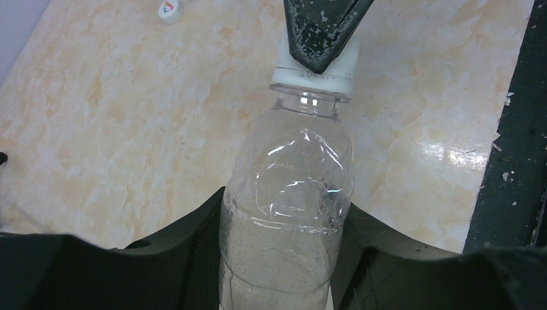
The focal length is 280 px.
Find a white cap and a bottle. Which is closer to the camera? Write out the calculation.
White cap: pixel (169, 19), depth ≈ 35.6 cm
Bottle: pixel (289, 187), depth ≈ 9.2 cm
Comparison: 9.2 < 35.6
Answer: bottle
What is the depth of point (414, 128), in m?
0.219
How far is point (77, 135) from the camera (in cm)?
36.7
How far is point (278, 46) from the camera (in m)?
0.290
